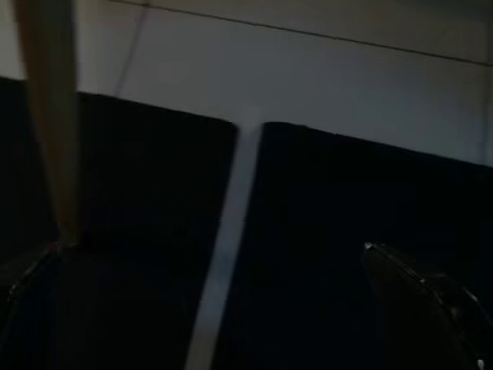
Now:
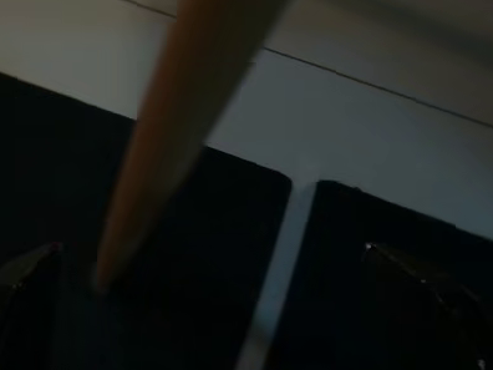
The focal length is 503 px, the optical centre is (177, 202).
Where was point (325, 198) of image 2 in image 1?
[272, 138]
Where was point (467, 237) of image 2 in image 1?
[412, 155]
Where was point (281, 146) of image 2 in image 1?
[226, 97]
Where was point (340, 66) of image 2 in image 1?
[275, 22]
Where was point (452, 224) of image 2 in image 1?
[396, 146]
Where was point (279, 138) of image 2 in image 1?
[223, 91]
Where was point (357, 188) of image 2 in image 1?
[300, 125]
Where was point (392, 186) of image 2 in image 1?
[334, 119]
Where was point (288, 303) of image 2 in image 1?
[243, 232]
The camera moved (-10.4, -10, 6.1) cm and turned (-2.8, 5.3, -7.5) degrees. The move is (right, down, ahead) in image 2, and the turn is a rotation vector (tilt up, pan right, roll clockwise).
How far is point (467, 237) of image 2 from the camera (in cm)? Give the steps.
In image 1: (412, 155)
Lens distortion: small
Without the rotation = (412, 155) rotated by (2.8, -5.3, 7.5) degrees = (364, 160)
Shift in x = 364 − 467 = -103 px
Pixels from centre = 364 − 177 = 187 px
Depth = (focal length × move right − pixels from centre × move ahead) ÷ shift = (503 × (-10.4) − 187 × 6.1) ÷ (-103) = (-5231.2 − 1140.7) ÷ (-103) = -6371.9 ÷ (-103) = 61.9 cm
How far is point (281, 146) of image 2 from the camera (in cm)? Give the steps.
In image 1: (226, 97)
Lens distortion: small
Without the rotation = (226, 97) rotated by (2.8, -5.3, 7.5) degrees = (195, 76)
Shift in x = 195 − 281 = -86 px
Pixels from centre = 195 − 177 = 18 px
Depth = (focal length × move right − pixels from centre × move ahead) ÷ shift = (503 × (-10.4) − 18 × 6.1) ÷ (-86) = (-5231.2 − 109.8) ÷ (-86) = -5341 ÷ (-86) = 62.1 cm
